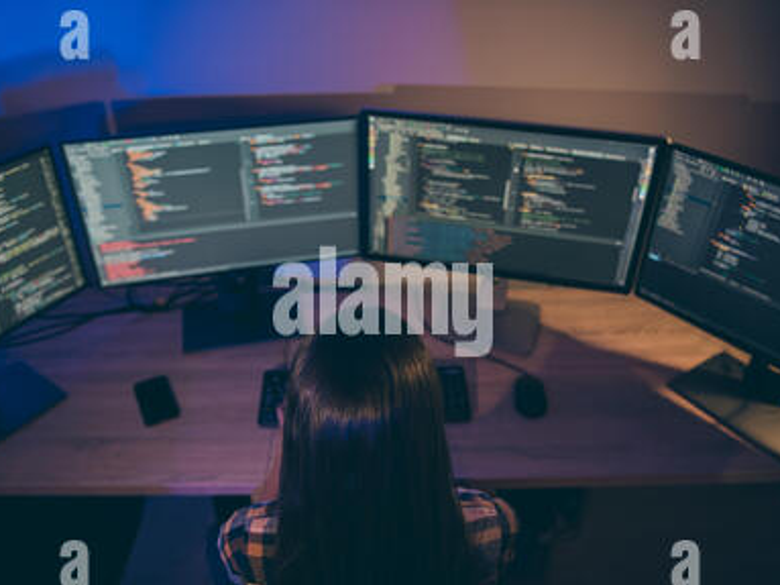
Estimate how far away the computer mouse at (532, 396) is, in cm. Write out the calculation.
Opposite edges: (529, 373), (529, 419)
Real span across the line of sight ≈ 10.3 cm
Apparent span = 419 − 373 = 46 px
Focal length ≈ 690 px
Distance from the camera = focal length × real span / apparent span = 690 × 10.3 / 46 = 154.5 cm
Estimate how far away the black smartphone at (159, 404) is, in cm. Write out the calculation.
Opposite edges: (149, 377), (164, 422)
Real span across the line of sight ≈ 10.7 cm
Apparent span = √((164 − 149)² + (422 − 377)²) = 47 px
Distance from the camera = focal length × real span / apparent span = 690 × 10.7 / 47 = 157.1 cm
